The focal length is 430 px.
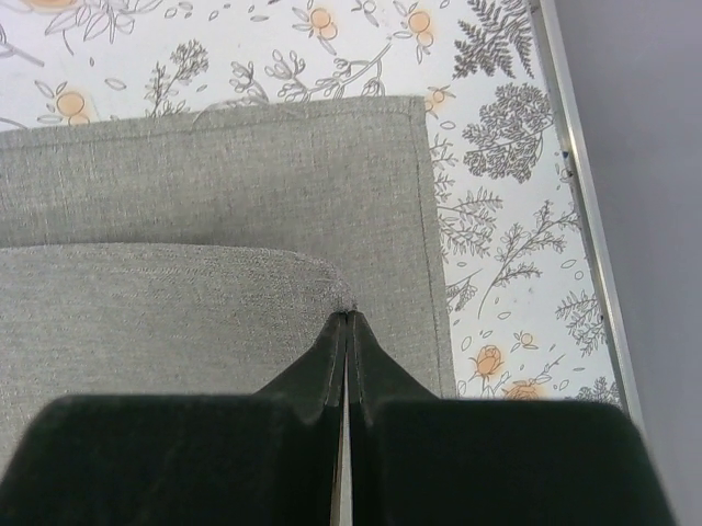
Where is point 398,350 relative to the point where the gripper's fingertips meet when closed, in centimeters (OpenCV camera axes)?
(3.0, 3.1, 11.2)

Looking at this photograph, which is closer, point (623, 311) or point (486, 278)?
point (486, 278)

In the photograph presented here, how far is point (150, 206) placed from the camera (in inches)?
8.95

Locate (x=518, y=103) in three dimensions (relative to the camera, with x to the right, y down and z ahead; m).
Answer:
(0.104, -0.102, 0.266)

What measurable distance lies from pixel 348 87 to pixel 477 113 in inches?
3.19

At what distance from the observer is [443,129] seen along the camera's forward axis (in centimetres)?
25.8

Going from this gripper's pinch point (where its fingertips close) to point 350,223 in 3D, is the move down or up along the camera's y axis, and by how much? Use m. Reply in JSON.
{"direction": "up", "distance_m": 0.045}

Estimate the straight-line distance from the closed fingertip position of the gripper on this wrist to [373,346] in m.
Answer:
0.041

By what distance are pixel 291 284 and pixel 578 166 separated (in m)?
0.206

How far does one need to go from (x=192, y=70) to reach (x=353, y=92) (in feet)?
0.288

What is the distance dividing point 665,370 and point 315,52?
31.3 cm

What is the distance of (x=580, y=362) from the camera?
11.45 inches

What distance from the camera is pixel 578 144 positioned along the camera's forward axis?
286mm

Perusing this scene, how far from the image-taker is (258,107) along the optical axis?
0.235 m

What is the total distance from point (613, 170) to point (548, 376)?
5.81 inches

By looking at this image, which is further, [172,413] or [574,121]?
[574,121]

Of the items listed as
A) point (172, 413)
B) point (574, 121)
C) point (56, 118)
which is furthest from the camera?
point (574, 121)

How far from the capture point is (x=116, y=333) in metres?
0.224

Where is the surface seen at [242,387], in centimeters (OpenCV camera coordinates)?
(-6.0, 6.6, 23.8)

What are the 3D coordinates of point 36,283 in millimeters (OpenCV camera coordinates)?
(-161, 8, 218)

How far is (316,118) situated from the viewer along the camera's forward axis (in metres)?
0.241

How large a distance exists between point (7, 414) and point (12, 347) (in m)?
0.035

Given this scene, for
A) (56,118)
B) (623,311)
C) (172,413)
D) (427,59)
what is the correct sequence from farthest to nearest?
(623,311), (427,59), (56,118), (172,413)

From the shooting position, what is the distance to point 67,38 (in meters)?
0.215

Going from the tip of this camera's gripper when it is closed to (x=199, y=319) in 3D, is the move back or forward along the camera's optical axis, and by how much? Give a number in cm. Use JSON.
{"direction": "forward", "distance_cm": 8.0}

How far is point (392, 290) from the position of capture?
0.845ft

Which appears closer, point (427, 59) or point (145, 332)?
point (145, 332)
